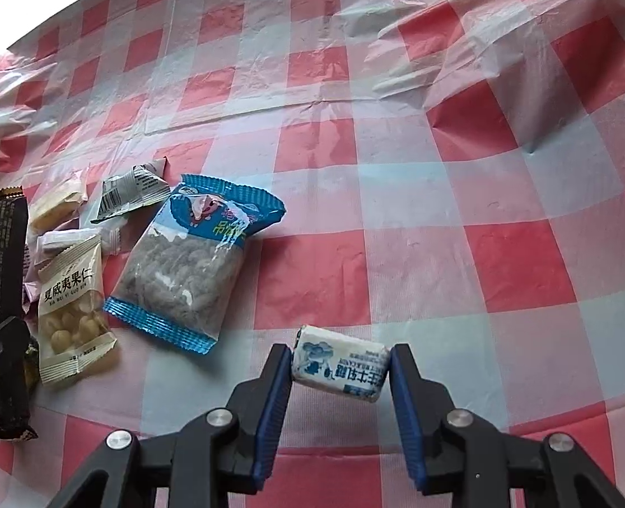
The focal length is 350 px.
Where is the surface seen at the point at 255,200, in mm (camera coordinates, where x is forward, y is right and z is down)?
(184, -31, -29)

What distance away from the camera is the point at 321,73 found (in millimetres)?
280

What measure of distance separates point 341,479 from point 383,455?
20mm

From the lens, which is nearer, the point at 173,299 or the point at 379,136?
the point at 173,299

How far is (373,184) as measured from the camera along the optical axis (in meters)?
0.204

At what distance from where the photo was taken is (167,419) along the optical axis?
0.455 ft

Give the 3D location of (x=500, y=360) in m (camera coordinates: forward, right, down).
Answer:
(0.133, 0.084, 0.048)

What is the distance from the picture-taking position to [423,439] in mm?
71

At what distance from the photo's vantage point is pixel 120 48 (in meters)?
0.355

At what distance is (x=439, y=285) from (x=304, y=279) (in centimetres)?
6.7

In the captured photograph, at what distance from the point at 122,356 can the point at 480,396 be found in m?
0.178

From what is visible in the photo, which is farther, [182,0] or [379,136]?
[182,0]

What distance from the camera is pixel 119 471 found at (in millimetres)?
57

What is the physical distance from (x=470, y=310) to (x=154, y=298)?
154mm

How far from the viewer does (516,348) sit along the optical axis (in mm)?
134

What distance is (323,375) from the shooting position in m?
0.114

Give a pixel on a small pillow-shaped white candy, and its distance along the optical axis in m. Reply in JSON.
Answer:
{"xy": [340, 369], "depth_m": 0.114}
